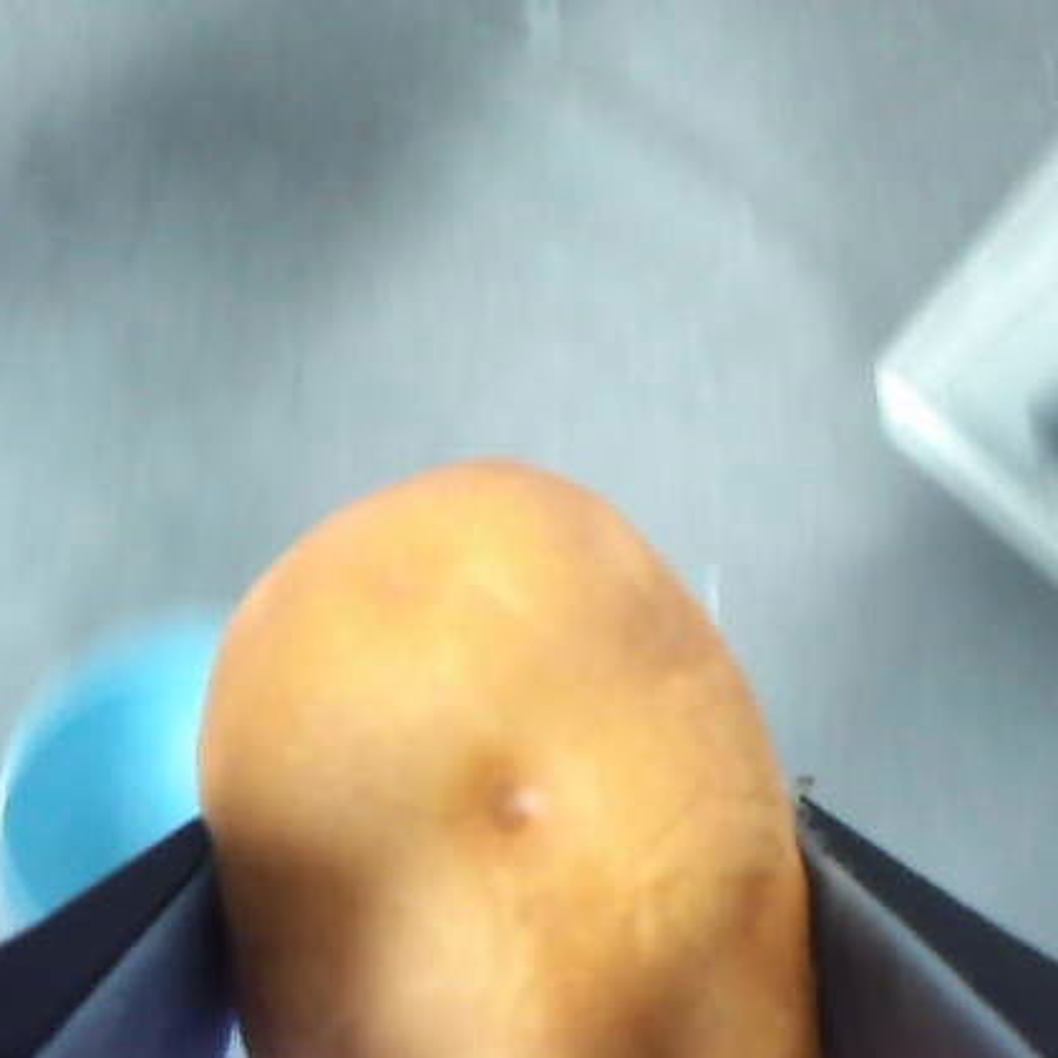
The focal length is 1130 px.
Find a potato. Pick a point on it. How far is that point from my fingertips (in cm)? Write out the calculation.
Where the fingertips would meet: at (533, 820), depth ≈ 13.4 cm
Potato: at (500, 817), depth ≈ 9.4 cm
Forward = object depth - fingertip depth = 9.4 - 13.4 = -4.0 cm
Right of the fingertips ≈ -0.3 cm
Down from the fingertips ≈ -0.8 cm
Straight-line distance = sqrt(forward^2 + right^2 + down^2) = sqrt((-4.0)^2 + (-0.3)^2 + (-0.8)^2) = 4.1 cm
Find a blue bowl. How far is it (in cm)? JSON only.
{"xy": [96, 782], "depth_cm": 35.5}
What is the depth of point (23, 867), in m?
0.339
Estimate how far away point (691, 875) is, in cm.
9.7
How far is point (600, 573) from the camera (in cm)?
10.6
